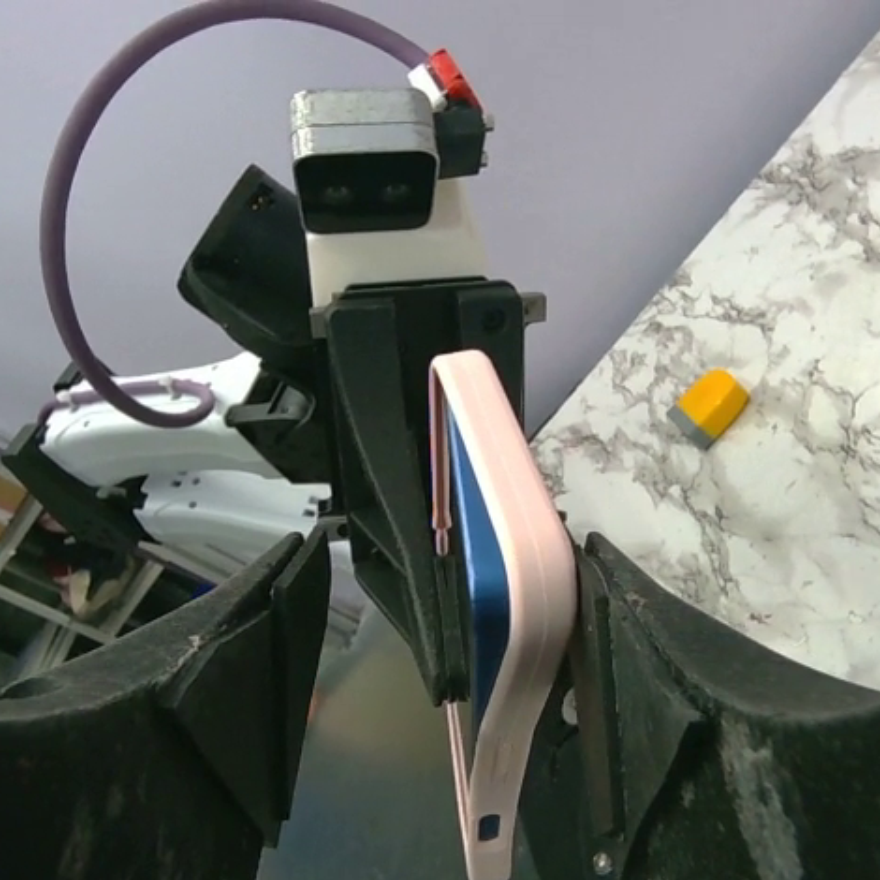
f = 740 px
<question>Plotting raw top-origin pixel (x, y) centers on a standard y-up chart, which point sits nearer the chart's bottom, the small yellow block seen at (712, 403) or the phone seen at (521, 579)?</question>
<answer>The small yellow block.</answer>
<question>After a quarter turn clockwise of the image, which of the phone or the small yellow block seen at (712, 403) lies closer to the right edge?</question>
<answer>The small yellow block.</answer>
<question>Would turning the camera to the left make the small yellow block seen at (712, 403) drift toward the edge of the frame?</question>
<answer>Yes.</answer>
<question>Suppose the small yellow block seen at (712, 403) and the phone trade spots. Would the small yellow block seen at (712, 403) then be the one farther right in the image?</question>
<answer>No.</answer>
<question>Would a depth camera at this viewpoint give the phone a lesser depth reading than the small yellow block seen at (712, 403)?</question>
<answer>Yes.</answer>
